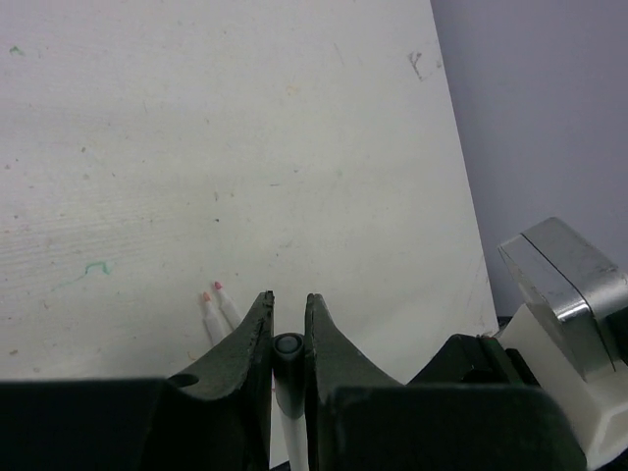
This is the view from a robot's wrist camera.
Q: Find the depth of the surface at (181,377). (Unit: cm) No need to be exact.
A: 7 centimeters
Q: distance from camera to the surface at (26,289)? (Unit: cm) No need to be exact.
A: 23 centimeters
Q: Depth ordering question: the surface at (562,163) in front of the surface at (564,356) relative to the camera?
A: no
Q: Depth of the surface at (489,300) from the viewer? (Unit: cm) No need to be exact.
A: 63 centimeters
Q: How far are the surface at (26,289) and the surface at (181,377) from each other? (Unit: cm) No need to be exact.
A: 22 centimeters
